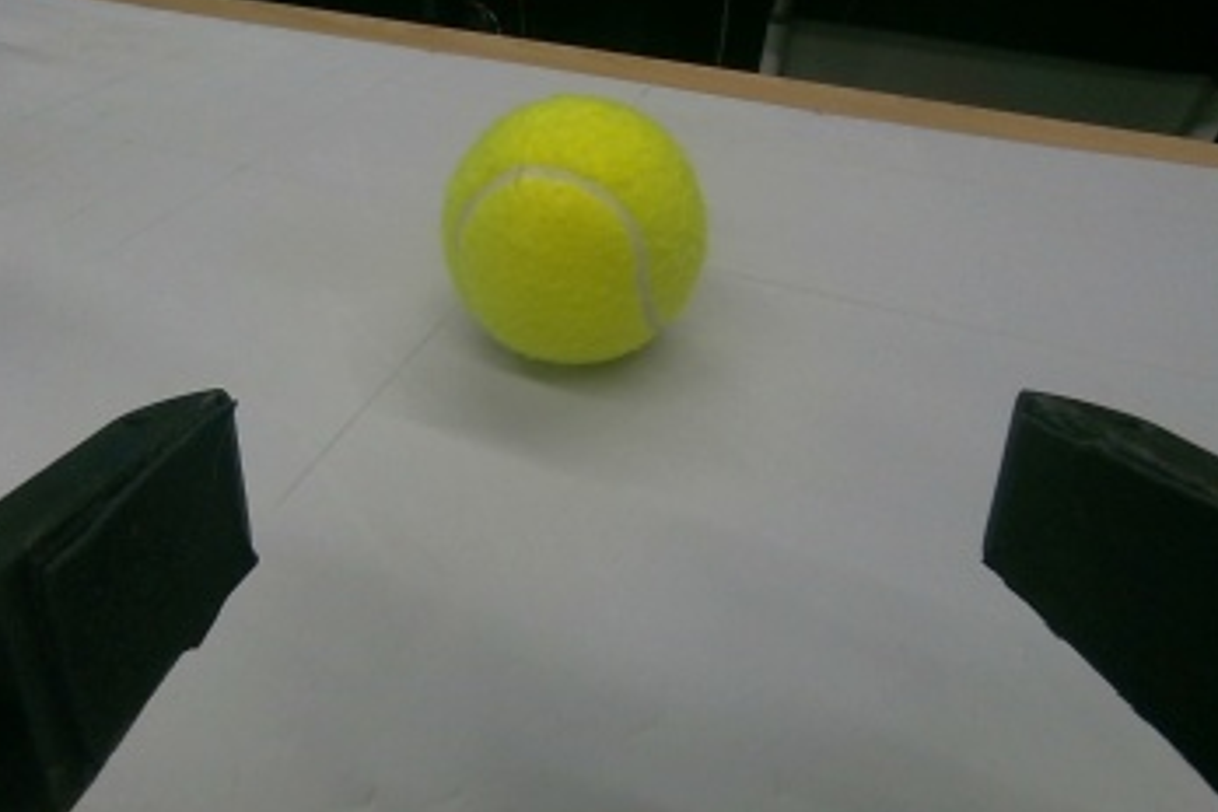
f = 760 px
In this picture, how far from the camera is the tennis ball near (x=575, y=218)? approximately 166 millimeters
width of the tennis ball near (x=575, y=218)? approximately 62 millimeters
